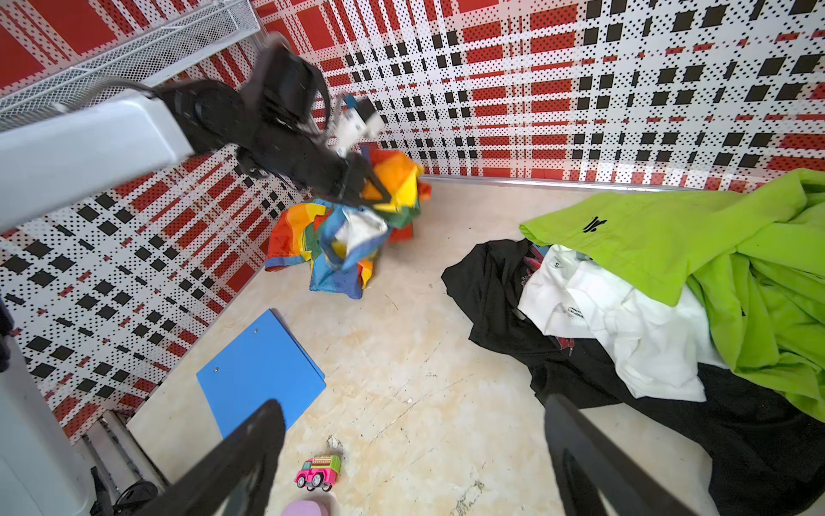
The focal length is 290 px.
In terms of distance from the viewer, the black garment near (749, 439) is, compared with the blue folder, closer.
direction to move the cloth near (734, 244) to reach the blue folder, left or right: left
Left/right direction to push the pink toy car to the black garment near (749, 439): right.
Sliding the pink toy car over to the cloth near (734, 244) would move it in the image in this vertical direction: up.
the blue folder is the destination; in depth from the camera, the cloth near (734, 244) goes farther
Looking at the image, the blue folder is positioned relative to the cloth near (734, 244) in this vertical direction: down.
